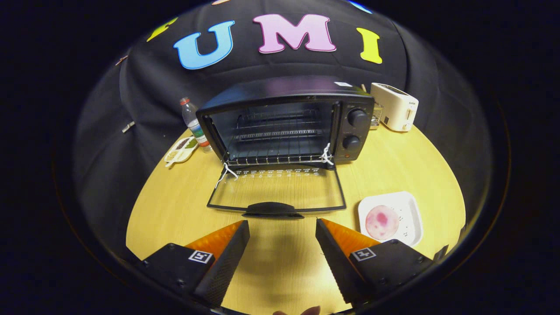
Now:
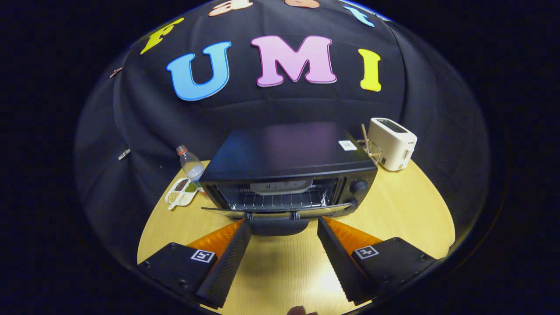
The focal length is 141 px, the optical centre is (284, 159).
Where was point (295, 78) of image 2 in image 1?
[295, 47]
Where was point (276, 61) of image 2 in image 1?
[277, 33]
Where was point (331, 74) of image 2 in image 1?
[330, 44]
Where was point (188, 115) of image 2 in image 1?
[193, 82]
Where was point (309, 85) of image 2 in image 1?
[310, 53]
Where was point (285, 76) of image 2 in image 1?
[285, 44]
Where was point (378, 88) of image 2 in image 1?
[379, 61]
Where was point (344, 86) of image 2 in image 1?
[345, 56]
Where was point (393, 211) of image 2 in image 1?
[398, 167]
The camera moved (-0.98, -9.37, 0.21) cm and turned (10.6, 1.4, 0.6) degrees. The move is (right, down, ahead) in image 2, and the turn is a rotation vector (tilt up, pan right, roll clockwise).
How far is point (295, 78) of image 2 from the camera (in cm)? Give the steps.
In image 1: (295, 47)
Lens distortion: too large to triangulate
Depth by eye ≈ 53.0 cm
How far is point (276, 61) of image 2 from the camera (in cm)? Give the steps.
In image 1: (277, 33)
Lens distortion: too large to triangulate
Depth by eye ≈ 46.4 cm
